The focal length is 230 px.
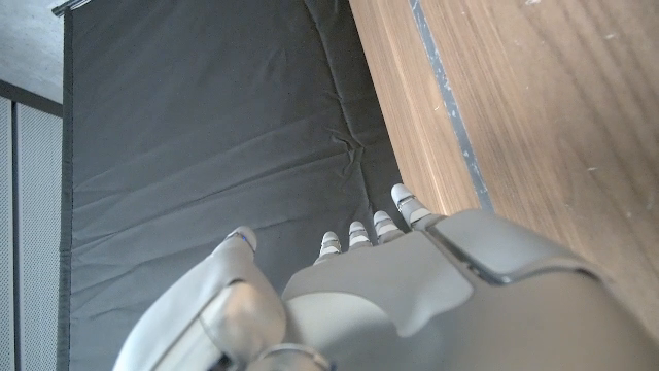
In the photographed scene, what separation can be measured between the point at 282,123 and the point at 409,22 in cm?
34.2

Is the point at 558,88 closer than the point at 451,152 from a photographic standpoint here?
Yes

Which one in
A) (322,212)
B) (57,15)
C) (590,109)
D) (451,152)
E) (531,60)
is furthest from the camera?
(57,15)

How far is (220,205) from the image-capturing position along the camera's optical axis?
0.530m

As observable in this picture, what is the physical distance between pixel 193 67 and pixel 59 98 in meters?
1.287

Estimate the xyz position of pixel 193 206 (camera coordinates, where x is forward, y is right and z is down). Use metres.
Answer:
(0.539, -0.309, 0.033)

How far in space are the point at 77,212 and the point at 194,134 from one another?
1.197ft

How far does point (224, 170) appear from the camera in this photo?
1.776 ft

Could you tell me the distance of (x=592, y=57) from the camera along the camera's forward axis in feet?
0.324

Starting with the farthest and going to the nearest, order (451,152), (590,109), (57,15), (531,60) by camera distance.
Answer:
(57,15)
(451,152)
(531,60)
(590,109)

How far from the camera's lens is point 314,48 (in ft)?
1.843

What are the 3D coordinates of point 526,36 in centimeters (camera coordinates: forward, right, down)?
(12.6, 11.1, -7.8)

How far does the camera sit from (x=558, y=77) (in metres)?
0.115

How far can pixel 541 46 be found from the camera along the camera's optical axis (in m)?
0.120

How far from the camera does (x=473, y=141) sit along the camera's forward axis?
19.9 centimetres

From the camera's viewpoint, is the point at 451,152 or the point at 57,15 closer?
the point at 451,152

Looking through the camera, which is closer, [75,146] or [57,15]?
[75,146]

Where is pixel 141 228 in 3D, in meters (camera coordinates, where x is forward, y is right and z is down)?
(0.551, -0.440, 0.081)

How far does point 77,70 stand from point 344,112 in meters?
0.857

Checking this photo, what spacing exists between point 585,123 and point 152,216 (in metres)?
0.700

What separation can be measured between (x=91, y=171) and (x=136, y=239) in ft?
0.806

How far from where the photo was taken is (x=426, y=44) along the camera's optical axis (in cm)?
23.5

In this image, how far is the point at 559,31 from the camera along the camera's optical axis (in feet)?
0.358
